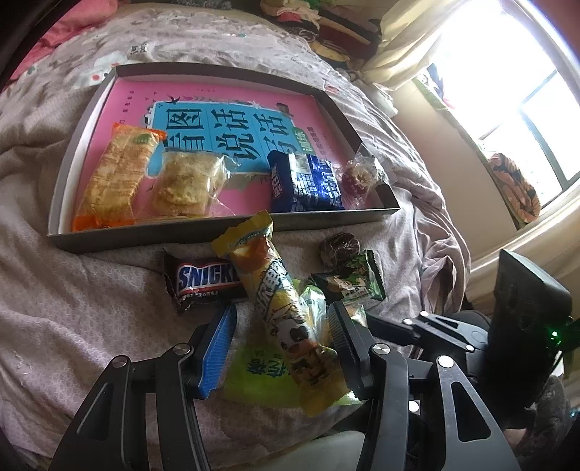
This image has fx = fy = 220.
**Question:** If you stretched a string from point (456,132) straight to point (282,235), how long would it be? Use cm.
**Answer:** 171 centimetres.

**Question:** Distance of point (282,235) from camera < 37 centimetres? Answer yes or no.
**Answer:** Yes.

**Question:** Estimate depth: point (435,300). Use cm.
**Answer:** 26 centimetres.

**Question:** In this photo, does point (456,132) lie less than 200 centimetres from the point the shot was taken from? Answer yes or no.
**Answer:** Yes.

